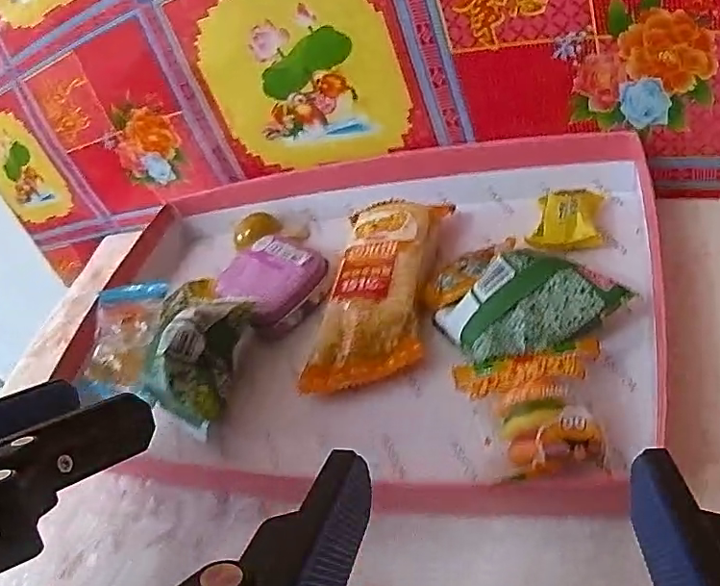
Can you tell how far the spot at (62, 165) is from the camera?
15.7 inches
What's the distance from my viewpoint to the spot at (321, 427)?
8.9 inches
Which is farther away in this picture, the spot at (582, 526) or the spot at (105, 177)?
The spot at (105, 177)
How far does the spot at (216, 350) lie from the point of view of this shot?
9.6 inches
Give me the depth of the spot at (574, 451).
6.1 inches
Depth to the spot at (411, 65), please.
10.0 inches
